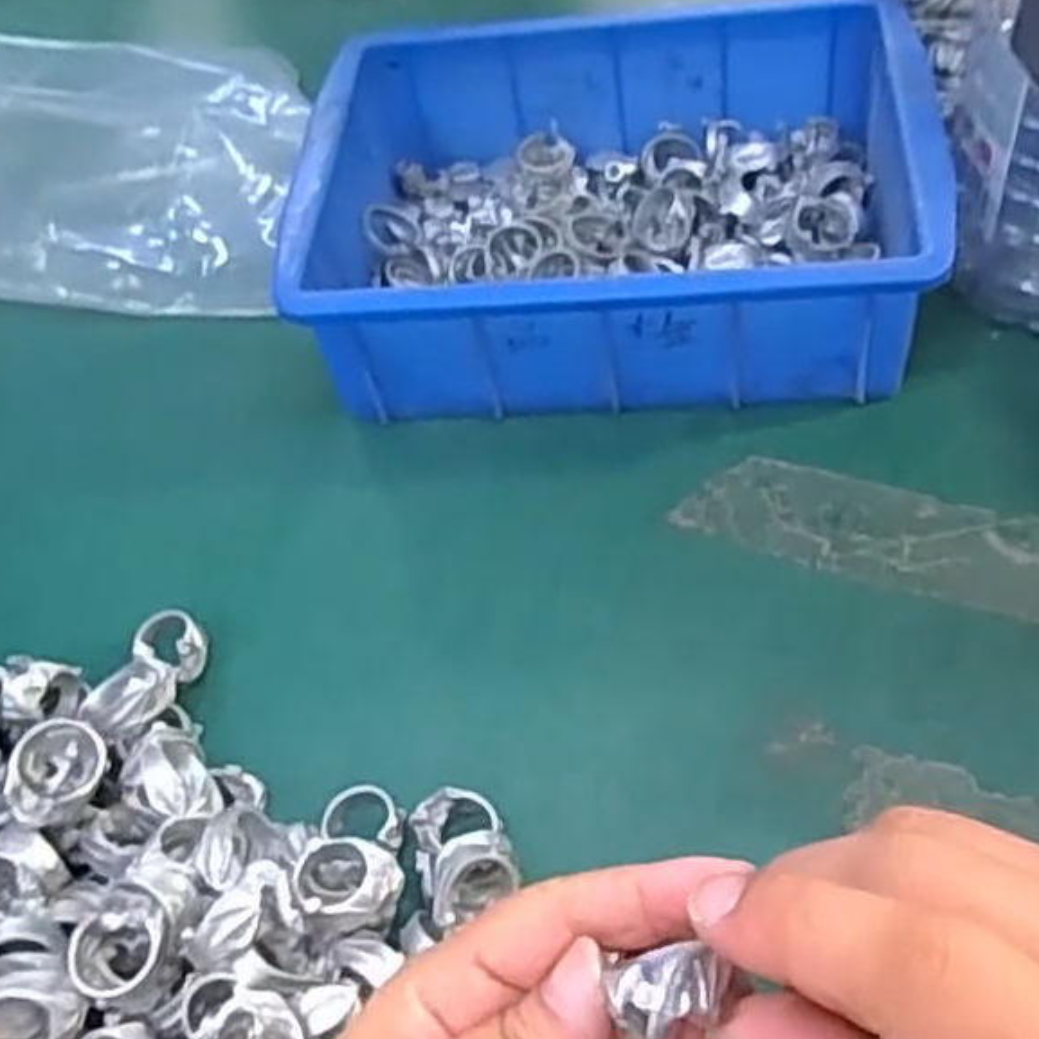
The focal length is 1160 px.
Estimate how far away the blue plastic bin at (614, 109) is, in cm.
47.7
